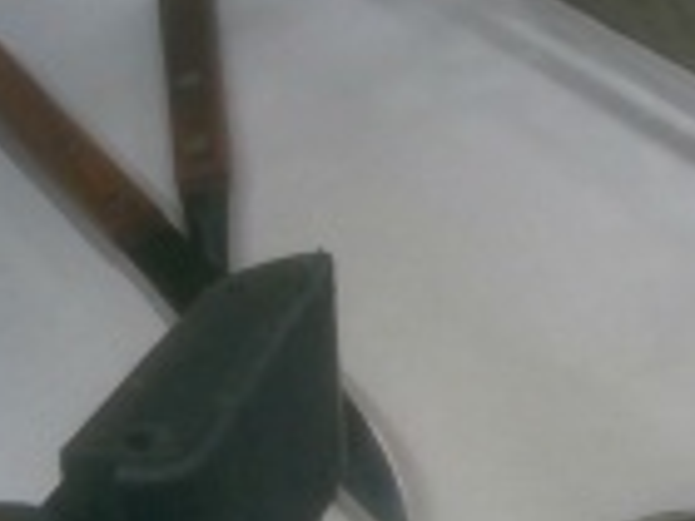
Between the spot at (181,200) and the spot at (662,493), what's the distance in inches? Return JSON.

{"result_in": 5.4}

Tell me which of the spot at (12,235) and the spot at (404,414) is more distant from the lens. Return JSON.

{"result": "spot at (12,235)"}

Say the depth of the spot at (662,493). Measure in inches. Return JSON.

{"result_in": 7.9}

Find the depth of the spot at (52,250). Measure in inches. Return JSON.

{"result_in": 11.0}

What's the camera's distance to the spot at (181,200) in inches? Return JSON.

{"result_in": 10.8}

